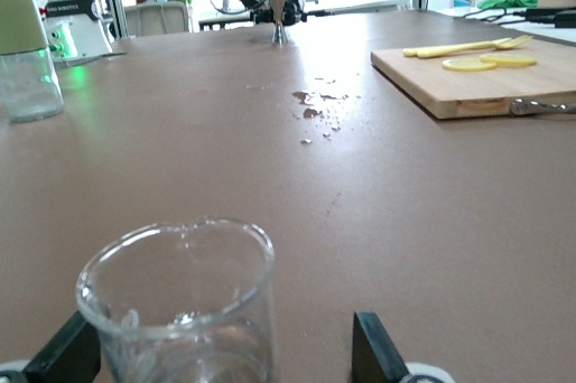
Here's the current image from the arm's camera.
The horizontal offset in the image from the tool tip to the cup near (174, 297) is 2.3 cm to the left.
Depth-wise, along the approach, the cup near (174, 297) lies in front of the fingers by 1.1 cm.
